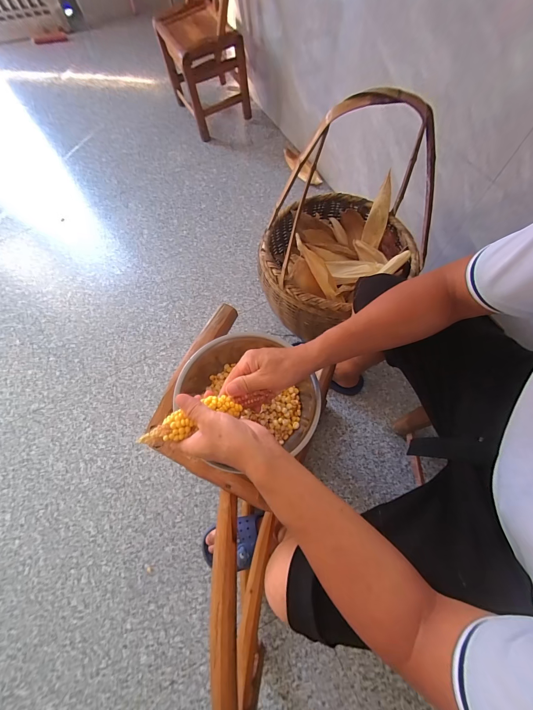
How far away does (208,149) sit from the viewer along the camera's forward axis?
4.158ft

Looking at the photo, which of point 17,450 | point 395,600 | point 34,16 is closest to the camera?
point 395,600

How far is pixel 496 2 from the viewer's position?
0.50 m

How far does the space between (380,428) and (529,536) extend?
22.42 inches

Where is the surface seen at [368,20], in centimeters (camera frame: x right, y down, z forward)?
(24.7, -81.3, 70.1)

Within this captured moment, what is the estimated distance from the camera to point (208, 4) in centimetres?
106.1

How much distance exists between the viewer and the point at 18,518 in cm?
76.9

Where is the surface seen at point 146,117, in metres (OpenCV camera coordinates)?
(-0.552, -1.091, 1.327)

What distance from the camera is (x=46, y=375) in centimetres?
91.8

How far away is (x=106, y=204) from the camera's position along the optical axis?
45.93 inches

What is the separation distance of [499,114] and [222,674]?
1.03 m

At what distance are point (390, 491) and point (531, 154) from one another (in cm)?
79.0

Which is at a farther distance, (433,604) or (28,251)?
(28,251)

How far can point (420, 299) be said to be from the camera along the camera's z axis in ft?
1.23

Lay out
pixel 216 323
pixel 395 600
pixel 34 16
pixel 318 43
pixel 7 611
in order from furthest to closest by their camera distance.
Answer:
1. pixel 34 16
2. pixel 318 43
3. pixel 7 611
4. pixel 216 323
5. pixel 395 600

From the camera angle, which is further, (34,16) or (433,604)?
(34,16)

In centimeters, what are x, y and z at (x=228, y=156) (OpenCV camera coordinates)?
(-16.6, -85.5, 124.5)

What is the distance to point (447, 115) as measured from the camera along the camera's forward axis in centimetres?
64.7

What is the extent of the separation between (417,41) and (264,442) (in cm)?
89.3

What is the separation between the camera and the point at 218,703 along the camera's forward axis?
14.45 inches

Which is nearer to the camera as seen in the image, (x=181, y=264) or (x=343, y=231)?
(x=343, y=231)

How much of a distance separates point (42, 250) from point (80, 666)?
125.4 cm

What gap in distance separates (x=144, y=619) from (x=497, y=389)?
0.89 m
